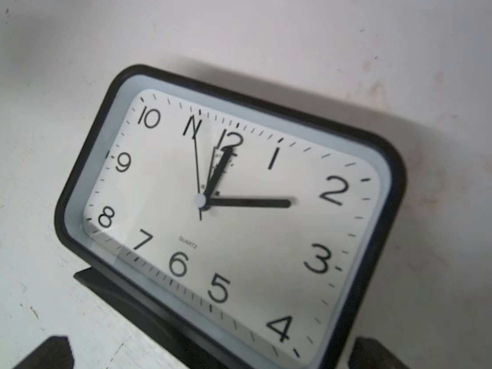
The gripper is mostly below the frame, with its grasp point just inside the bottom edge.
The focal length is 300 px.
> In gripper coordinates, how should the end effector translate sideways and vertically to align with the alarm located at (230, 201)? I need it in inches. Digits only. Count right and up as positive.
(0.4, 0.9)
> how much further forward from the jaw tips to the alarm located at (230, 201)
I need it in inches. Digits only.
2.1
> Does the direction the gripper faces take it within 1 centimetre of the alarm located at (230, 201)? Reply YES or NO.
NO.
